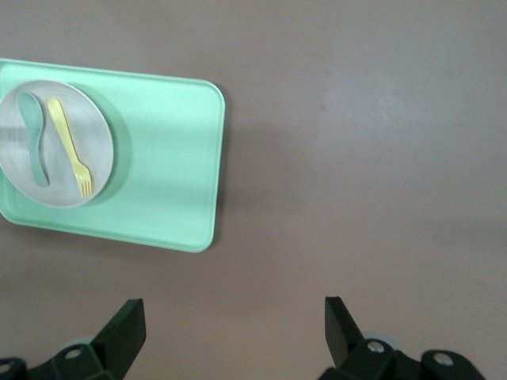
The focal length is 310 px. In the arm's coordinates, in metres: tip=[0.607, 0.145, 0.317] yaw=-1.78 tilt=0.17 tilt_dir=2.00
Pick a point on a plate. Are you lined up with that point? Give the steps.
Plate: at (90, 132)
Spot straight below the gripper: (274, 185)
Gap right in the picture ≈ -0.287 m
Gap up in the picture ≈ 0.084 m
Picture right, in the arm's axes = (cos(yaw), sin(yaw)) = (cos(-1.78), sin(-1.78)) = (-0.208, -0.978)
Picture up, in the arm's axes = (-sin(yaw), cos(yaw)) = (0.978, -0.208)
Move = gap right * picture right + gap up * picture up = -0.287 * (-0.208, -0.978) + 0.084 * (0.978, -0.208) = (0.142, 0.263) m
Goal = tip + move = (0.607, 0.145) + (0.142, 0.263) = (0.749, 0.408) m
Length of the move = sqrt(0.142^2 + 0.263^2) = 0.299 m
Lined up (within 0.02 m)? 0.299 >= 0.02, so no
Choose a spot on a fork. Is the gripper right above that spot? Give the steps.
Fork: at (83, 177)
Spot straight below the gripper: (274, 185)
Gap right in the picture ≈ -0.304 m
Gap up in the picture ≈ 0.014 m
Picture right, in the arm's axes = (cos(yaw), sin(yaw)) = (cos(-1.78), sin(-1.78)) = (-0.208, -0.978)
Picture up, in the arm's axes = (-sin(yaw), cos(yaw)) = (0.978, -0.208)
Move = gap right * picture right + gap up * picture up = -0.304 * (-0.208, -0.978) + 0.014 * (0.978, -0.208) = (0.077, 0.294) m
Goal = tip + move = (0.607, 0.145) + (0.077, 0.294) = (0.684, 0.439) m
Length of the move = sqrt(0.077^2 + 0.294^2) = 0.304 m
Lined up (within 0.02 m)? 0.304 >= 0.02, so no
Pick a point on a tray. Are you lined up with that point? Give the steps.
Tray: at (157, 199)
Spot straight below the gripper: (274, 185)
Gap right in the picture ≈ -0.187 m
Gap up in the picture ≈ -0.023 m
Picture right, in the arm's axes = (cos(yaw), sin(yaw)) = (cos(-1.78), sin(-1.78)) = (-0.208, -0.978)
Picture up, in the arm's axes = (-sin(yaw), cos(yaw)) = (0.978, -0.208)
Move = gap right * picture right + gap up * picture up = -0.187 * (-0.208, -0.978) + (-0.023) * (0.978, -0.208) = (0.016, 0.188) m
Goal = tip + move = (0.607, 0.145) + (0.016, 0.188) = (0.623, 0.333) m
Length of the move = sqrt(0.016^2 + 0.188^2) = 0.189 m
Lined up (within 0.02 m)? 0.189 >= 0.02, so no
